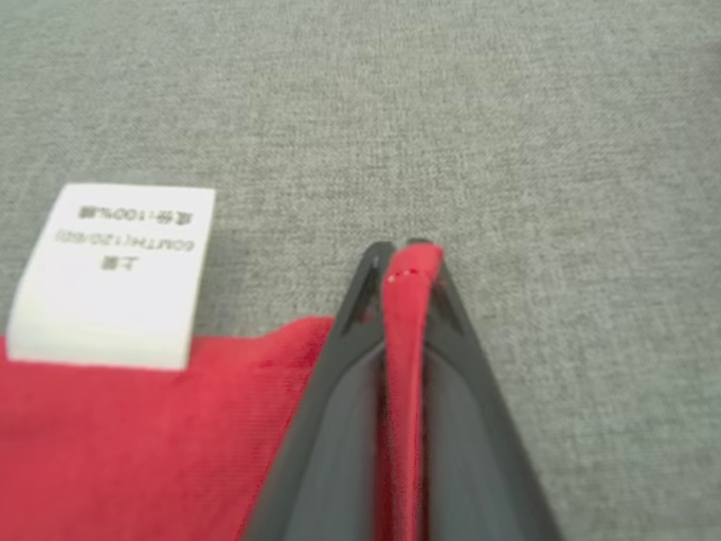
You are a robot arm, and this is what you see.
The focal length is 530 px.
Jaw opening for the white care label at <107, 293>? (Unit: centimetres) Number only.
2.9
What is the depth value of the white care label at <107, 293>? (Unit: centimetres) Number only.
8.5
